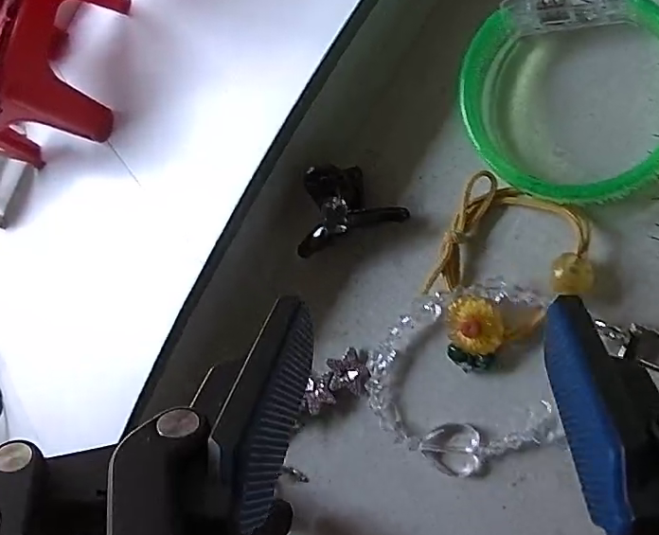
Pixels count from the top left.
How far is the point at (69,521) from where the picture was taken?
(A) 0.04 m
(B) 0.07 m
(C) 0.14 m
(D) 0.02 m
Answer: B
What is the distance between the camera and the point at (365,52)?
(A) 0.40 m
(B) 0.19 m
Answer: B
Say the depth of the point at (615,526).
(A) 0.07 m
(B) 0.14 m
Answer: A
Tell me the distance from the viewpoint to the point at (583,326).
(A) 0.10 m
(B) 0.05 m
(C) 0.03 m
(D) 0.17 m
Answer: A
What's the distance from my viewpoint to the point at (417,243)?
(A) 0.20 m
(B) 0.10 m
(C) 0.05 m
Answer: A
